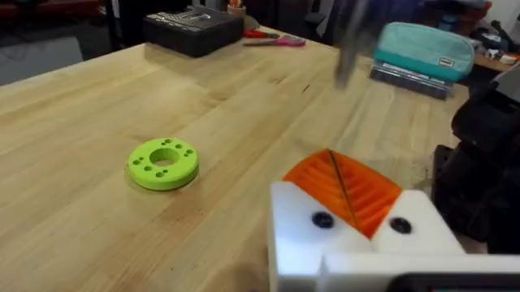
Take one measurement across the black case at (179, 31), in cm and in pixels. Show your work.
Actual size ≈ 26.2 cm
Opposite edges: (144, 31), (242, 31)
Apparent size = 242 − 144 = 98 px
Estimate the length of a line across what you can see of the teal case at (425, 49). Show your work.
Actual size ≈ 11.9 cm
Opposite edges: (419, 72), (432, 28)
Apparent size = √((432 − 419)² + (72 − 28)²) = 46 px
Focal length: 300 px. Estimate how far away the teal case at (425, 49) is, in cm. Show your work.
Distance = focal length × actual size ÷ apparent size = 300 × 11.9 ÷ 46 = 77.6 cm
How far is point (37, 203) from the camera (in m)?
0.331
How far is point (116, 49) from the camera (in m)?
2.570
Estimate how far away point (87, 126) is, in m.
0.452
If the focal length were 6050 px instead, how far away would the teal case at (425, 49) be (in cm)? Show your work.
Distance = focal length × actual size ÷ apparent size = 6050 × 11.9 ÷ 46 = 1565.1 cm
